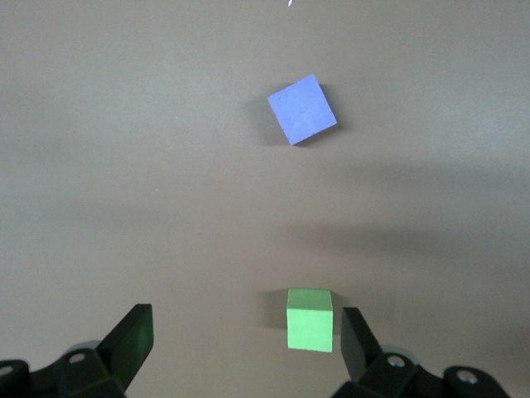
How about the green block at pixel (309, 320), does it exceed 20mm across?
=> yes
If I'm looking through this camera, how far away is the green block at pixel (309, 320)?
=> 42cm
